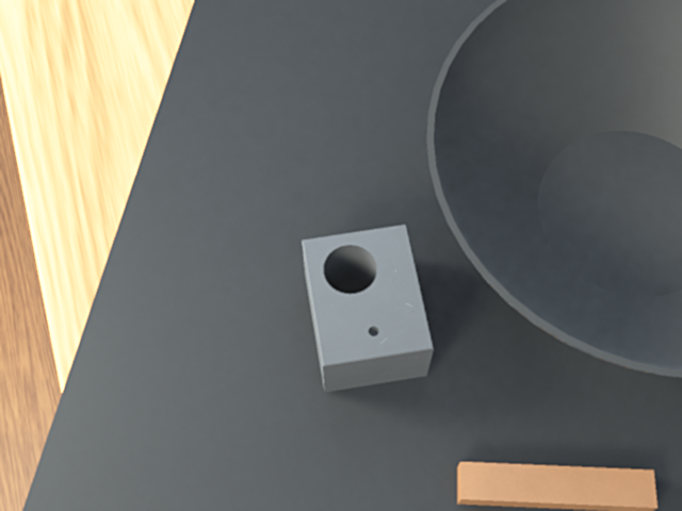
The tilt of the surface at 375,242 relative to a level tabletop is 0°.
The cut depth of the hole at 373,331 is 0.004 m.
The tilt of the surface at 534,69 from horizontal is 45°.
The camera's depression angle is 65°.
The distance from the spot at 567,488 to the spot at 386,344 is 0.106 m.
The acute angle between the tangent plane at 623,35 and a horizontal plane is 45°.
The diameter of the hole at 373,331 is 0.005 m.
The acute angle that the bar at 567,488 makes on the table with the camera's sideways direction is 3°.
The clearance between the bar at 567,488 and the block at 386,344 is 0.047 m.
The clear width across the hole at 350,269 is 0.026 m.
